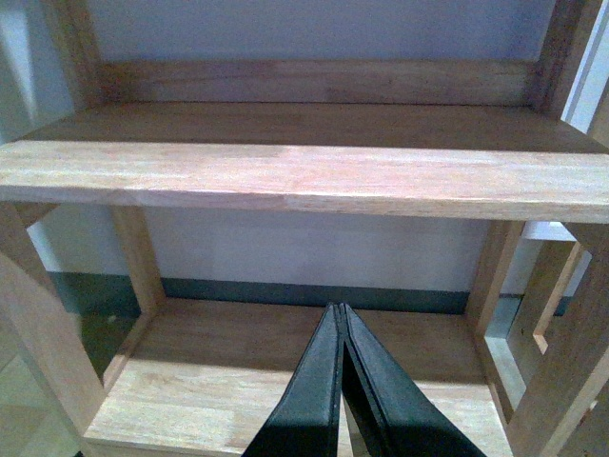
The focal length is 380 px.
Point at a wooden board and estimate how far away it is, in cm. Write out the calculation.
Position in the image: (322, 81)
Edges: (102, 79), (529, 83)
Apparent size = √((529 − 102)² + (83 − 79)²) = 427 px
Actual size ≈ 57.9 cm
Depth = focal length × actual size / apparent size = 380 × 57.9 / 427 = 51.5 cm
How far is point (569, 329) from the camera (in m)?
0.400
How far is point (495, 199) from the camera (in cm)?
27.8
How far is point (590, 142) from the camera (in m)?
0.387
